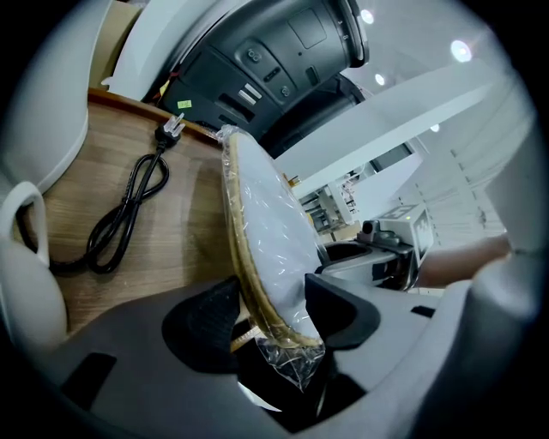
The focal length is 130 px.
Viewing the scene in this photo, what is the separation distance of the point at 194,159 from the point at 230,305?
184mm

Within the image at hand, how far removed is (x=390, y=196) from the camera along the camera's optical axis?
3993mm

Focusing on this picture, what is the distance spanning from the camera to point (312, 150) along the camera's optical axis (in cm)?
63.5

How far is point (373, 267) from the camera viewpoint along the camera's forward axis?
10.1 cm

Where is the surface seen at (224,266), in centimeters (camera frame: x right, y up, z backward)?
(-5.9, -6.1, -14.5)

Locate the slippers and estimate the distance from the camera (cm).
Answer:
(270,231), 10.7 cm

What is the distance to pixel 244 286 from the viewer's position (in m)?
0.098

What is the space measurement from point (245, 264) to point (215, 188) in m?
0.127

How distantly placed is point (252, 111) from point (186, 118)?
31.7cm

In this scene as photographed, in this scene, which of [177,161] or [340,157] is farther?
[340,157]

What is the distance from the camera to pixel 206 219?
149 mm

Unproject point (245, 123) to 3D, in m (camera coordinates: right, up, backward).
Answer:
(-0.144, 0.490, -0.589)

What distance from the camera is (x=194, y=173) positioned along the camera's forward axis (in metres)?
0.154

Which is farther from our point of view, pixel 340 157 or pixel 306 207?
pixel 306 207

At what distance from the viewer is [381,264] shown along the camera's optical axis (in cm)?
10.3

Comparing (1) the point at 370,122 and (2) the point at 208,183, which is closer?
(2) the point at 208,183

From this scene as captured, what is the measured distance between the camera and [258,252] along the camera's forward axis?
9.9 centimetres

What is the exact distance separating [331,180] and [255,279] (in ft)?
2.596
